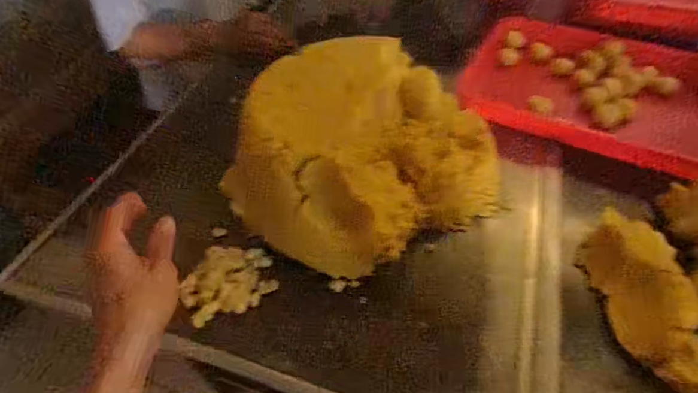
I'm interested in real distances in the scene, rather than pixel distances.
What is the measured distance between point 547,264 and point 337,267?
0.253 m

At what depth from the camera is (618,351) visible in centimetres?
42.9

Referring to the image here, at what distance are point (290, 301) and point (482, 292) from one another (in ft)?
0.740

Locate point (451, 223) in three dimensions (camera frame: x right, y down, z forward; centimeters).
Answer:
(13.4, 3.6, 54.8)

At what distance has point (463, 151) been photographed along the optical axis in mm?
547

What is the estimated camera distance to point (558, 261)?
50.7 cm

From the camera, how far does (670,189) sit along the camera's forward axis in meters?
0.522

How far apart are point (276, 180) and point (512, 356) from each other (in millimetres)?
314

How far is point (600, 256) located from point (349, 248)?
292mm

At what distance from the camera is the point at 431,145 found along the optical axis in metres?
0.552

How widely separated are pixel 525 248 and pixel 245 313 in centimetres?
34.8

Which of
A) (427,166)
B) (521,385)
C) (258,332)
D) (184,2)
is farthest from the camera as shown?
(184,2)

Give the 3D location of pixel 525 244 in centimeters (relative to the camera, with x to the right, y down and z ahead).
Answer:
(22.2, 6.1, 52.7)

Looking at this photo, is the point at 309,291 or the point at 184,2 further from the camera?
the point at 184,2

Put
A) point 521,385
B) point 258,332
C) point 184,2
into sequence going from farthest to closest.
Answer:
point 184,2
point 258,332
point 521,385

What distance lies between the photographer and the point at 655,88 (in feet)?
2.265

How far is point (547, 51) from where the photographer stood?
76.5cm

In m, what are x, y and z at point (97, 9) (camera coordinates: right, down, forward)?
(-0.524, -0.390, 0.875)

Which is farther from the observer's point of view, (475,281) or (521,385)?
(475,281)

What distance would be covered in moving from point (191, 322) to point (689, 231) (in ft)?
1.910

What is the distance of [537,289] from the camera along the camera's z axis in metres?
0.483

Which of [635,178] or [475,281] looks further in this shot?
[635,178]

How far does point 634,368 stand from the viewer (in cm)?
41.4
